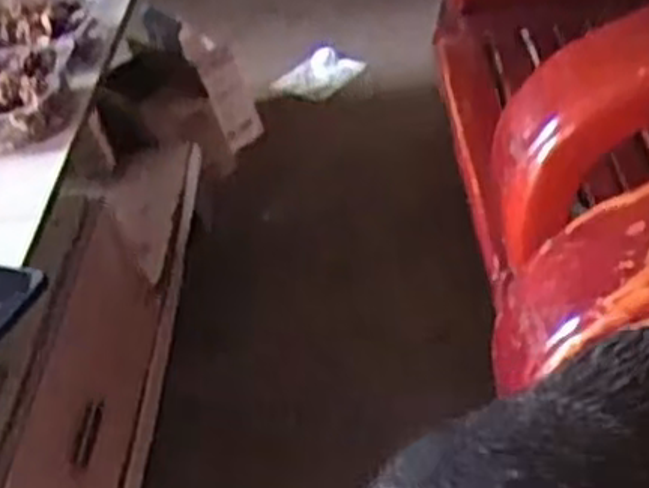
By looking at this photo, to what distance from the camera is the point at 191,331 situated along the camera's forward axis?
1.190 metres

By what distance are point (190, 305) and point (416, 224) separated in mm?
302

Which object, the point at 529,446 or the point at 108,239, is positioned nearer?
the point at 529,446

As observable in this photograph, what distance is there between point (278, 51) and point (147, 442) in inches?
33.82

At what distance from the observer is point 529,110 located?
61.8 cm

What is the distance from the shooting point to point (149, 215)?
48.73 inches

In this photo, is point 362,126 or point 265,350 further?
point 362,126

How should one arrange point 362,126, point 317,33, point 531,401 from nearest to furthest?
1. point 531,401
2. point 362,126
3. point 317,33

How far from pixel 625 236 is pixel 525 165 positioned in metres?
0.143

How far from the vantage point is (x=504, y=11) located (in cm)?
114.6

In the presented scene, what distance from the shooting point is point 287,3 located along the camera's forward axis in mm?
1639

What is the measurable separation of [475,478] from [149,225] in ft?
3.333

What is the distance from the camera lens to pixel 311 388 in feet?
3.708

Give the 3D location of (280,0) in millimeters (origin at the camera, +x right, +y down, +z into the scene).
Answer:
(-68, -389, 1639)

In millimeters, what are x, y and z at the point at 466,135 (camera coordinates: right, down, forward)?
(139, -106, 973)

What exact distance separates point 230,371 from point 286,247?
210 mm

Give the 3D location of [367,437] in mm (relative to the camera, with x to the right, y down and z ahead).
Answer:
(47, 211, 1078)

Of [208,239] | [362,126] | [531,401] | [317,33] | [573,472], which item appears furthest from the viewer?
[317,33]

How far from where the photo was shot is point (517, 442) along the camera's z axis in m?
0.259

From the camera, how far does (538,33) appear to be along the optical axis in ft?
3.825

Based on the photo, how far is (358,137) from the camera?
144.5 centimetres

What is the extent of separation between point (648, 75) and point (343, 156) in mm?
890

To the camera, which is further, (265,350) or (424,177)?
(424,177)
